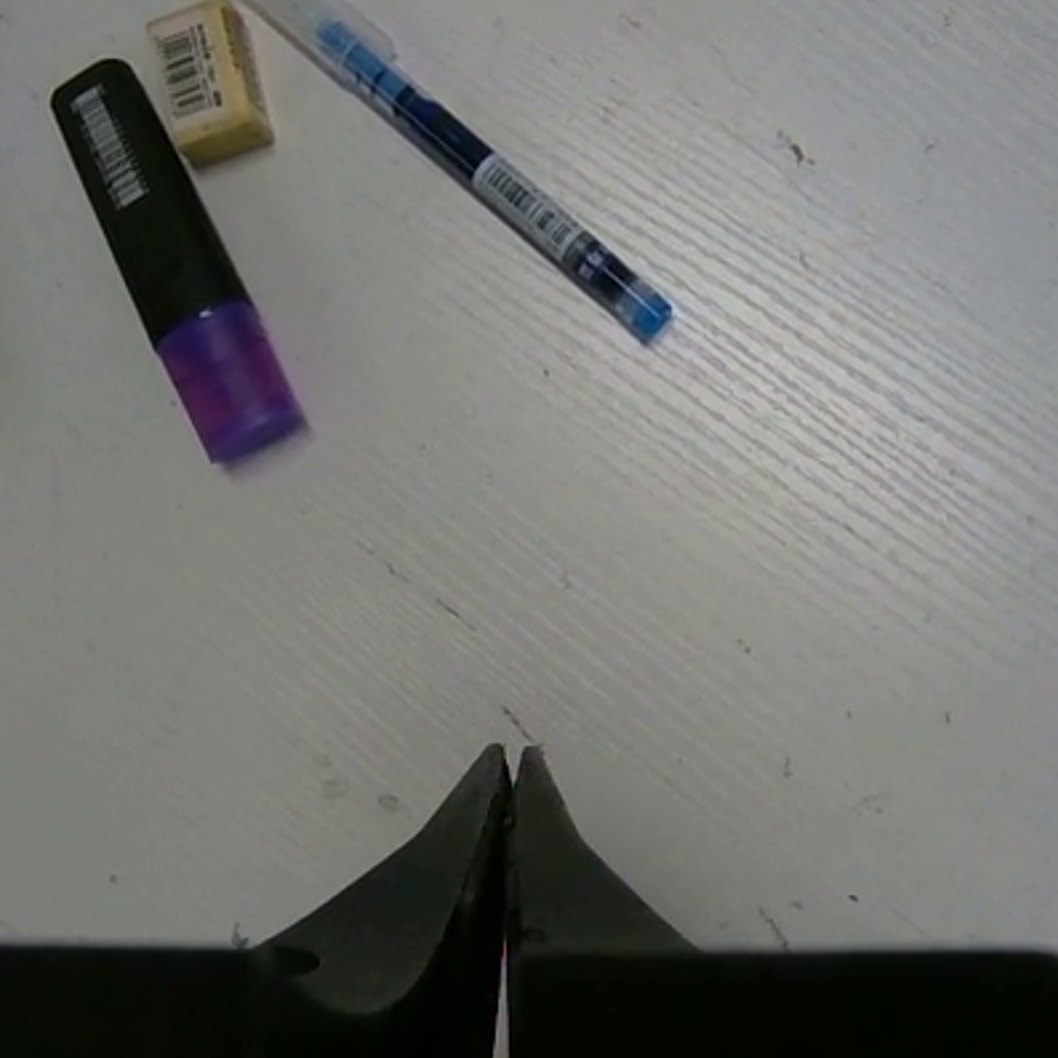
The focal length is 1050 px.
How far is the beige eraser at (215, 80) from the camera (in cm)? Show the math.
Actual size ≈ 2.3 cm
Edge pixels: (167, 92), (258, 71)
Apparent size = √((258 − 167)² + (92 − 71)²) = 93 px
Distance = focal length × actual size / apparent size = 1050 × 2.3 / 93 = 26.0 cm
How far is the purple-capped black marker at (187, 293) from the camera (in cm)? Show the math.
Actual size ≈ 10.5 cm
Edge pixels: (80, 75), (262, 445)
Apparent size = √((262 − 80)² + (445 − 75)²) = 412 px
Distance = focal length × actual size / apparent size = 1050 × 10.5 / 412 = 26.8 cm
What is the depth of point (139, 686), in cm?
27.8
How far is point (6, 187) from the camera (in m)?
0.278
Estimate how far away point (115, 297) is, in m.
0.274
